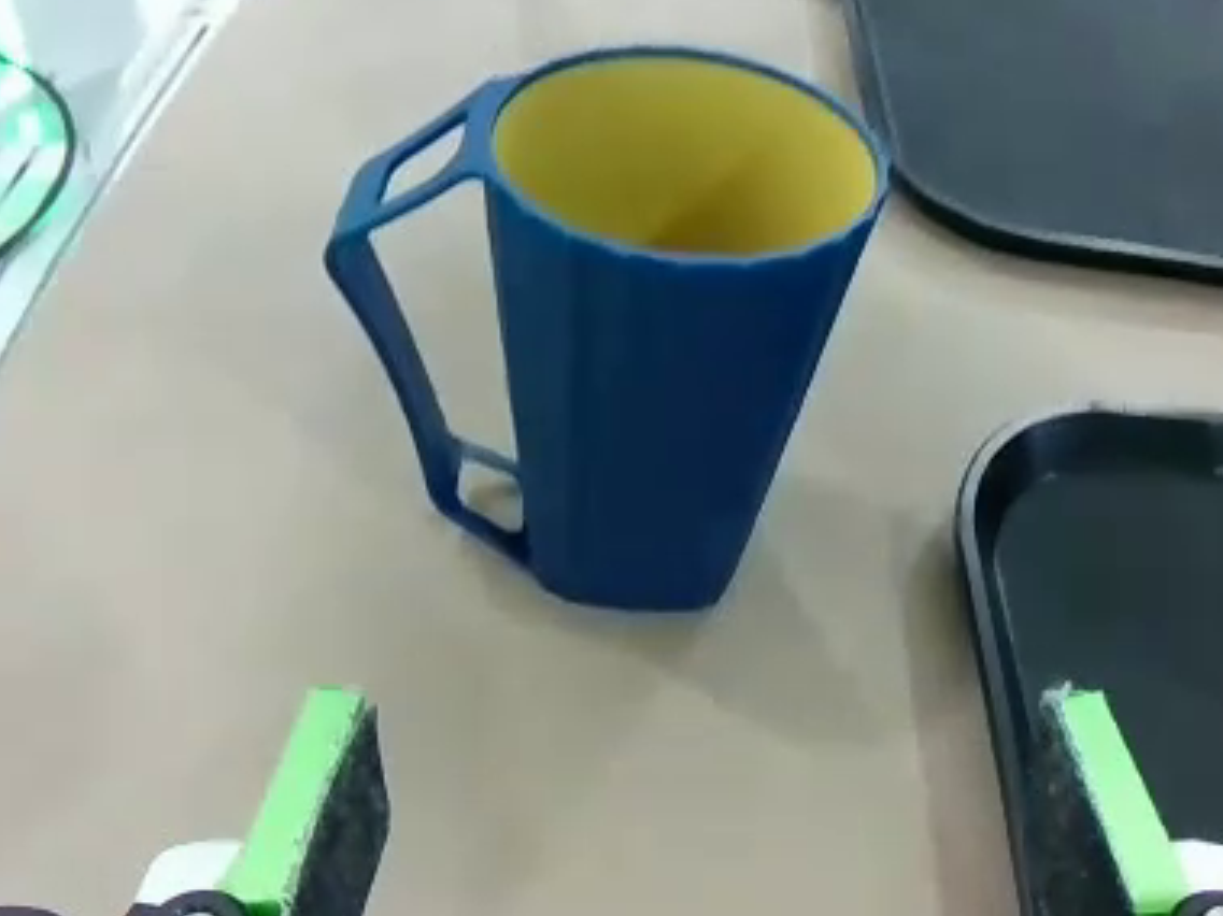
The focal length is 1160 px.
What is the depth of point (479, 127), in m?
0.212
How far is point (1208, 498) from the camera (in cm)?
33.0
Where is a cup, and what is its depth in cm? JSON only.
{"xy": [685, 198], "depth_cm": 26.3}
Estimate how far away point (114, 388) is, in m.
0.307
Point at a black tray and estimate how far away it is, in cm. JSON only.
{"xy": [1195, 569], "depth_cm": 31.0}
